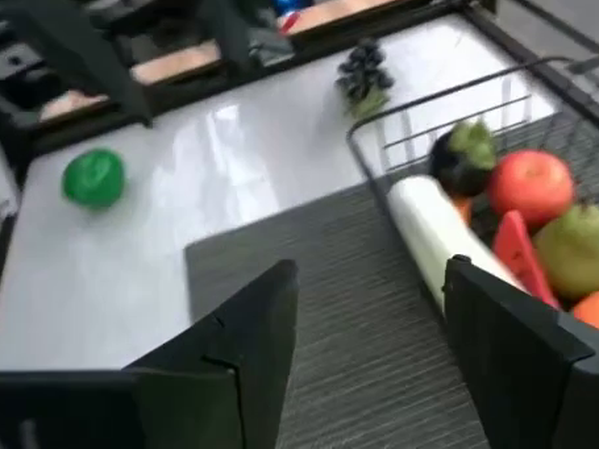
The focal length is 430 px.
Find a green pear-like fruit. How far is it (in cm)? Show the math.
Position in the image: (586, 244)
Edge pixels: (580, 204), (596, 290)
Size in pixels = √((596 − 580)² + (290 − 204)²) = 87 px
Actual size ≈ 7.1 cm
Distance from the camera = focal length × actual size ÷ size in pixels = 430 × 7.1 ÷ 87 = 35.1 cm
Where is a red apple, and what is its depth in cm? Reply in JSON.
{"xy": [531, 183], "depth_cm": 38.2}
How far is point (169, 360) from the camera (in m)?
0.06
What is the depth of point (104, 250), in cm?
51.3
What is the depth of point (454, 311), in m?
0.10
